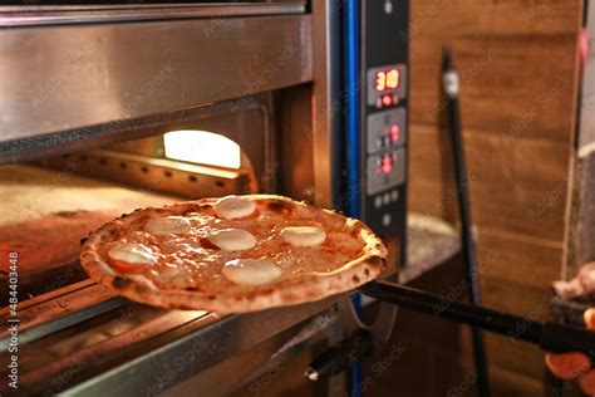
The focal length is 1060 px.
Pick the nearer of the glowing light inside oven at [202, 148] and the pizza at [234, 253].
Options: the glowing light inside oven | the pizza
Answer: the pizza
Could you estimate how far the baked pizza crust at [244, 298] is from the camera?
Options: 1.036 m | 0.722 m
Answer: 1.036 m
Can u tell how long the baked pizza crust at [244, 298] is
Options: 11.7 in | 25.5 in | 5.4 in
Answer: 11.7 in
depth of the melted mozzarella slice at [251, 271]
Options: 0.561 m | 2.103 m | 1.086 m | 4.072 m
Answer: 1.086 m
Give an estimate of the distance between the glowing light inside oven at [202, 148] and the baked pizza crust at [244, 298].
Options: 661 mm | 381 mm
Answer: 381 mm
